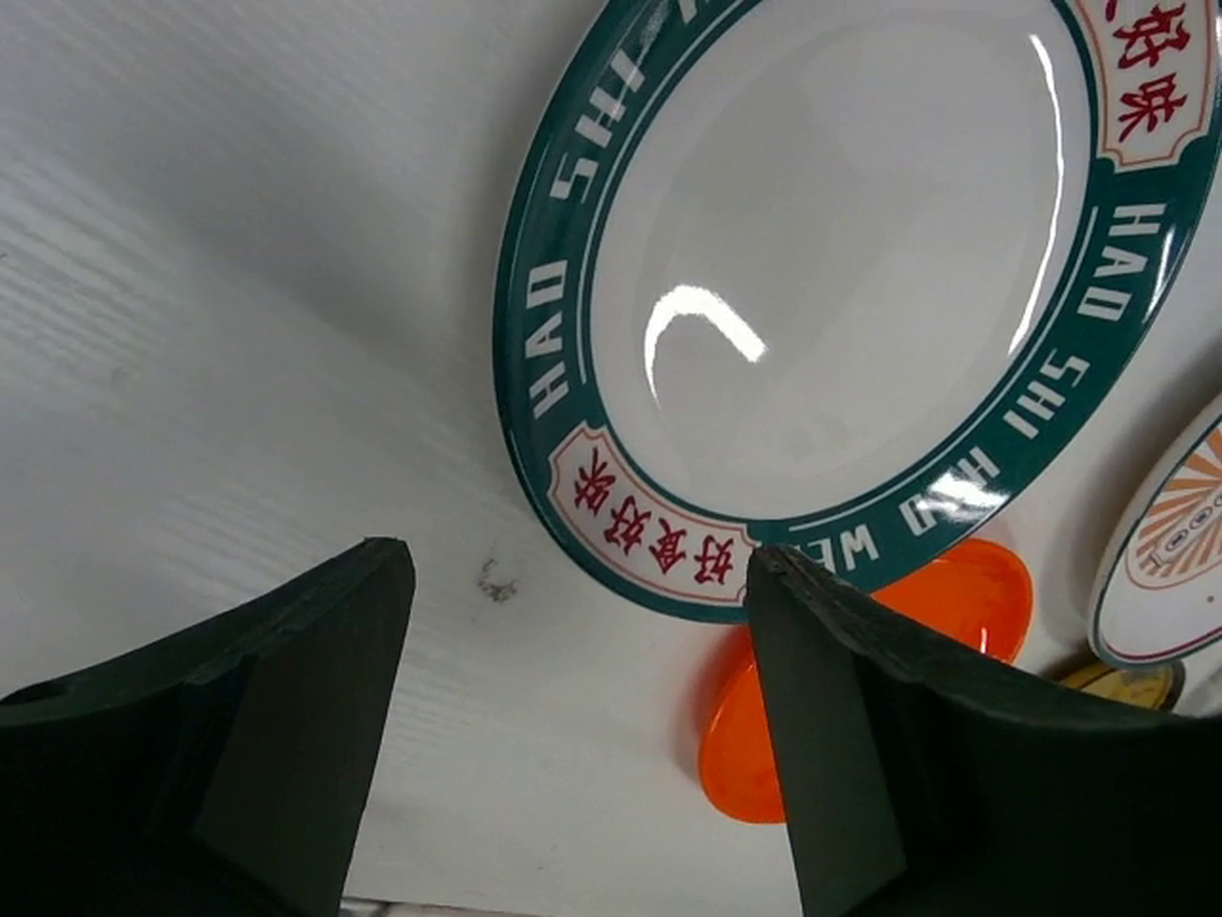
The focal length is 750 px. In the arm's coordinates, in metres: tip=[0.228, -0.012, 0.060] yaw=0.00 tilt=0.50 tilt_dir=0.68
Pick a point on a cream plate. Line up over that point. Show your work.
Cream plate: pixel (837, 256)
Where the gripper would land: (535, 488)
Error right in the image ≈ 0.089 m
Error up in the image ≈ 0.037 m
Image right, in the arm's axes = (cos(yaw), sin(yaw)) = (cos(0.00), sin(0.00)) = (1.000, 0.000)
Image up, in the arm's axes = (-sin(yaw), cos(yaw)) = (0.000, 1.000)
Move = error right × image right + error up × image up = 0.089 × (1.000, 0.000) + 0.037 × (0.000, 1.000) = (0.089, 0.037) m
Target = tip + move = (0.228, -0.012) + (0.089, 0.037) = (0.317, 0.025) m
Distance to move = √(0.089² + 0.037²) = 0.096 m
Lined up already (within 0.02 m)? 0.096 ≥ 0.02, so no
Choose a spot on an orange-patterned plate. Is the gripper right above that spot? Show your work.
Orange-patterned plate: pixel (1156, 602)
Where the gripper would land: (535, 488)
Error right in the image ≈ 0.320 m
Error up in the image ≈ -0.159 m
Image right, in the arm's axes = (cos(yaw), sin(yaw)) = (cos(0.00), sin(0.00)) = (1.000, 0.000)
Image up, in the arm's axes = (-sin(yaw), cos(yaw)) = (0.000, 1.000)
Move = error right × image right + error up × image up = 0.320 × (1.000, 0.000) + (-0.159) × (0.000, 1.000) = (0.320, -0.159) m
Target = tip + move = (0.228, -0.012) + (0.320, -0.159) = (0.548, -0.171) m
Distance to move = √(0.320² + (-0.159)²) = 0.357 m
Lined up (within 0.02 m)? 0.357 ≥ 0.02, so no
